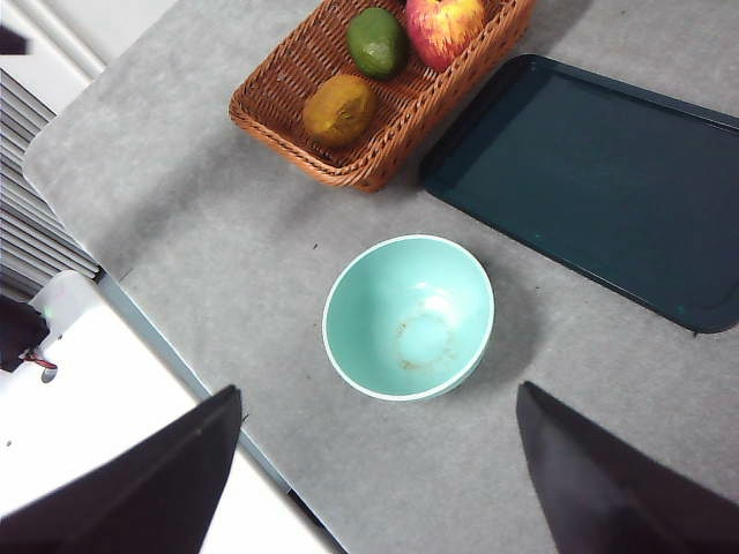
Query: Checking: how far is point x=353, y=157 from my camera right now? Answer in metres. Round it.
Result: around 0.49 m
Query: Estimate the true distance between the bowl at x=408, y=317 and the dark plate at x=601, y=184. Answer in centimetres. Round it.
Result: around 18 cm
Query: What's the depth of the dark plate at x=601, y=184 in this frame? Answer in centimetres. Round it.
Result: around 40 cm
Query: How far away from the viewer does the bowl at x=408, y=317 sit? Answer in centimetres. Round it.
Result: around 41 cm
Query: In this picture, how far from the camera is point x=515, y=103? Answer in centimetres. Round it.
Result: around 46 cm
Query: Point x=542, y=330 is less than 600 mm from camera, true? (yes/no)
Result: yes
